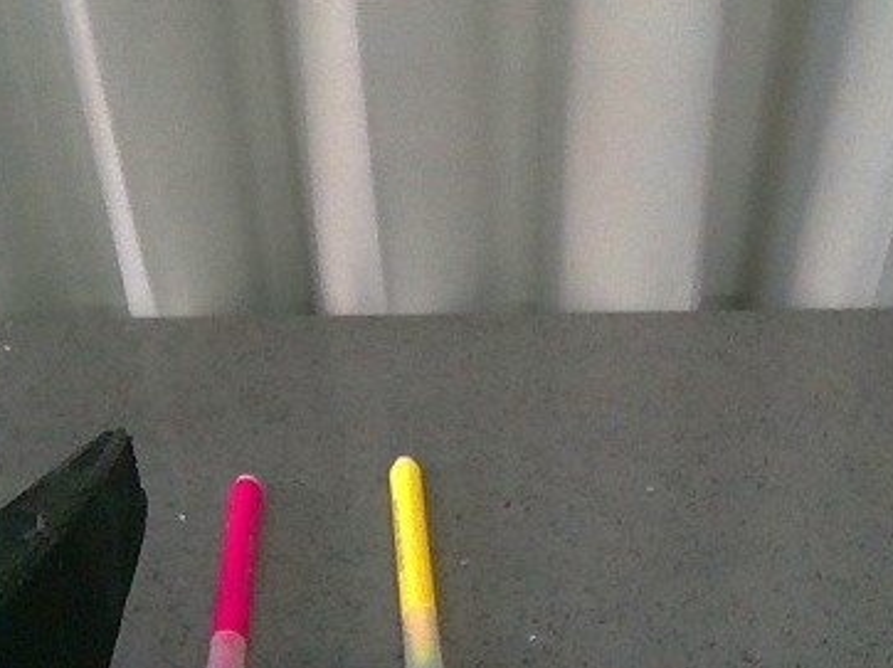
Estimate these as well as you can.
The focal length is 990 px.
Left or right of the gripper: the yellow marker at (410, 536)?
Left, as far as I can tell.
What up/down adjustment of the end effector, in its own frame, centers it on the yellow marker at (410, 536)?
Move the gripper 28.4 centimetres down.
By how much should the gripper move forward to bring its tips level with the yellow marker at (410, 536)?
I'd say 25.9 centimetres.
